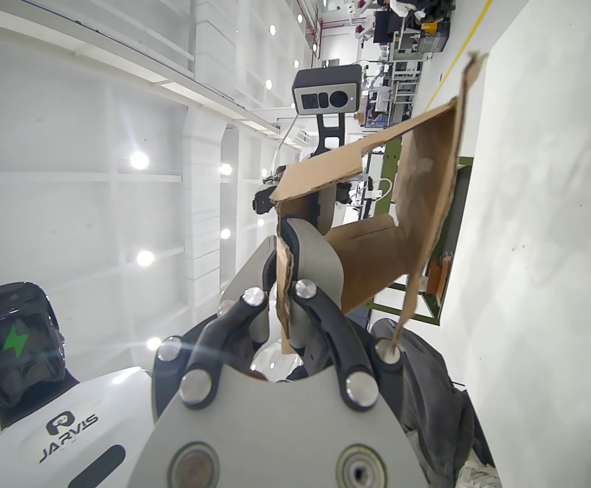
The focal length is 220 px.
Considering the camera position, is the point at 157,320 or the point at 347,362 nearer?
the point at 347,362

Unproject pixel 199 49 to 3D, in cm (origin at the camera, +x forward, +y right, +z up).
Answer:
(347.1, -141.1, 311.7)

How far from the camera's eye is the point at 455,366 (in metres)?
0.376

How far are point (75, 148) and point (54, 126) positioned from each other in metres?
0.331

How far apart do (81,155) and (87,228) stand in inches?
39.88

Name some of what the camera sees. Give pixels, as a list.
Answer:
- carton [424, 194]

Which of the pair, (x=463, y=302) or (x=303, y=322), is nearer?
(x=303, y=322)

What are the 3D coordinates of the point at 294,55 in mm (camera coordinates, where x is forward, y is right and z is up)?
(5249, 241, 4515)

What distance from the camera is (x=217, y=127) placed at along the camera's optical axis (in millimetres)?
4061

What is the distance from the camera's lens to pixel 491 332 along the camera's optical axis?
0.959 feet

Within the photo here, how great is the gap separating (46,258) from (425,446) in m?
4.119

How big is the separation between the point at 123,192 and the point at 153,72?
178.8 centimetres

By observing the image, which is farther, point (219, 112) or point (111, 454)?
point (219, 112)

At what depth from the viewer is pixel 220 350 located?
0.222ft

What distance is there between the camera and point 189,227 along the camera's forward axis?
400.5 centimetres

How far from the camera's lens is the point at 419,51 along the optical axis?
98.73 inches

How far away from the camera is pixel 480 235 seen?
0.360 m

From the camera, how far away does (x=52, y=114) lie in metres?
2.545
